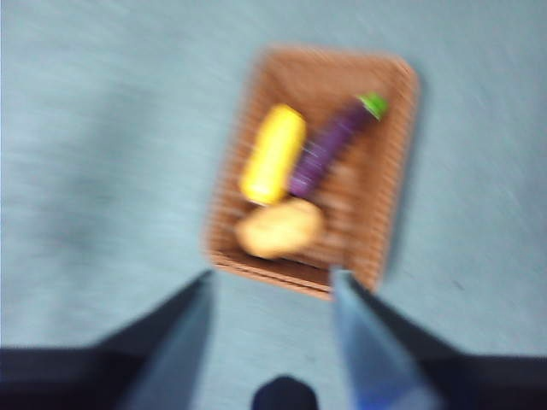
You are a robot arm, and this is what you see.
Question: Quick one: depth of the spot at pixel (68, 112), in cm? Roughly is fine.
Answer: Close to 61 cm.

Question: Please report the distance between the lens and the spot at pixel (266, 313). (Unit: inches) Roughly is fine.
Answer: Somewhere near 18 in.

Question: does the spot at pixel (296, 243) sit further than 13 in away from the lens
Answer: Yes

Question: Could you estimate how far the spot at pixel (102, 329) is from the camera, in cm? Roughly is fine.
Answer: It's roughly 49 cm from the lens.

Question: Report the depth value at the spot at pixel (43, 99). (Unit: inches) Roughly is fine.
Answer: The depth is 25 in.

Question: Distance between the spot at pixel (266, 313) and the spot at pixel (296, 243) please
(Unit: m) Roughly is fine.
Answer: The distance is about 0.10 m.

